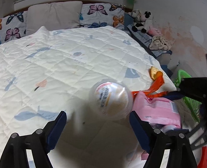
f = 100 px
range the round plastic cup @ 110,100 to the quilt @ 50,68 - 15 cm
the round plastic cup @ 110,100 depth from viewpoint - 15 cm
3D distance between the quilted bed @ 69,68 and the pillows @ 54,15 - 86 cm
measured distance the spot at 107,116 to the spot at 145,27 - 123 cm
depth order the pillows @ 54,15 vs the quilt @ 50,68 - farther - the pillows
